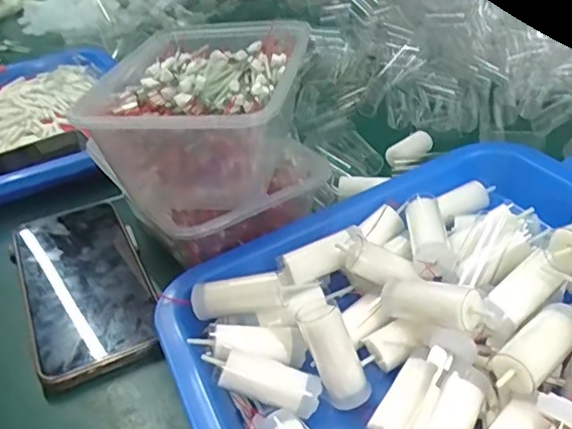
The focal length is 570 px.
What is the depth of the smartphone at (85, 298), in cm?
37.8
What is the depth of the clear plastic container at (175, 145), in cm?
38.3
